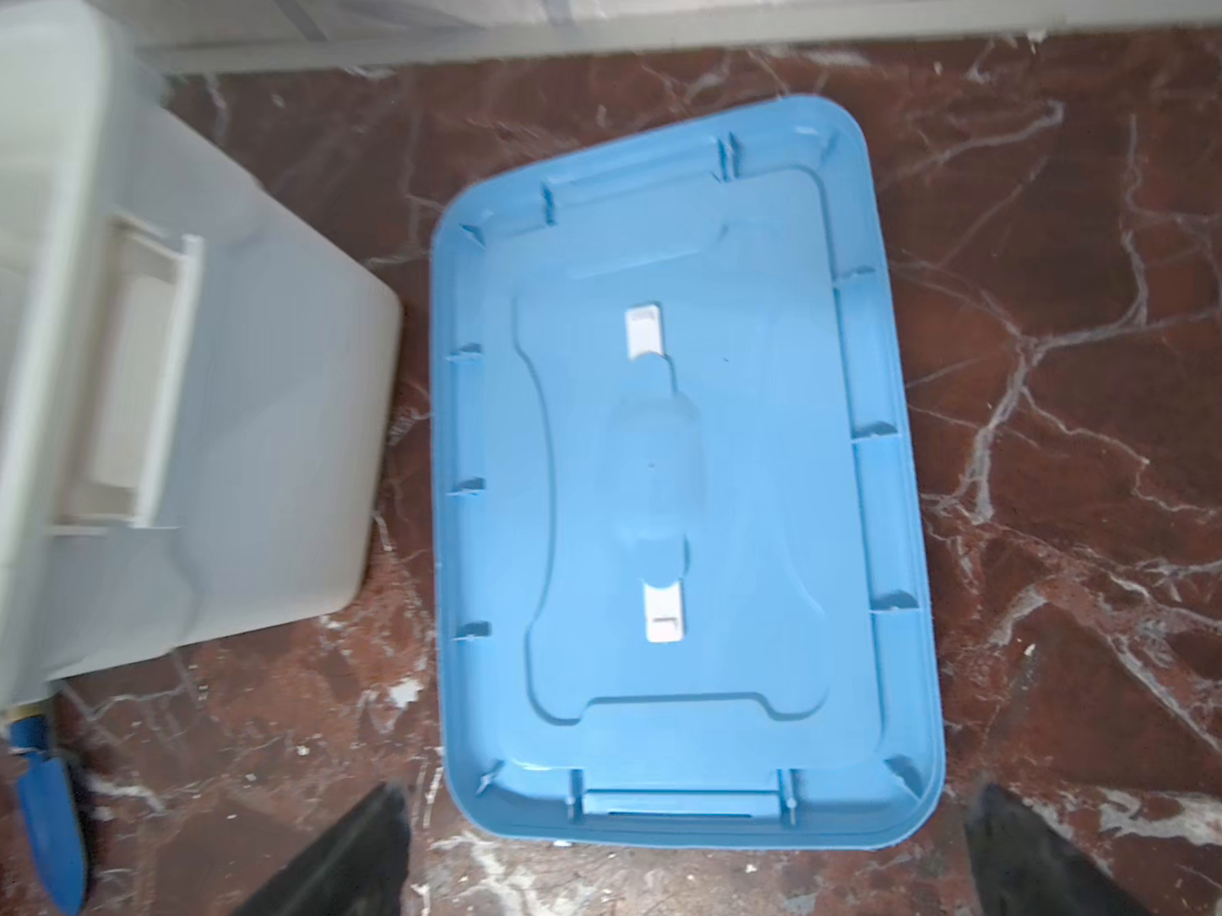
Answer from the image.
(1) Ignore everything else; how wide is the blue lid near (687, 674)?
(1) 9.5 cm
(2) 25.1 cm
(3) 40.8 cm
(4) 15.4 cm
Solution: 2
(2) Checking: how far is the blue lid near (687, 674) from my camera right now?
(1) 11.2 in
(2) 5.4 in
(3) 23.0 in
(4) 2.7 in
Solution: 1
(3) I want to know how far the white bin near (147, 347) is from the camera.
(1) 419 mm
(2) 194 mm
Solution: 2
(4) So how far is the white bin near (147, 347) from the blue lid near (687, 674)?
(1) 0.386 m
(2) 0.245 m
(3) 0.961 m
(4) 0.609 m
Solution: 2
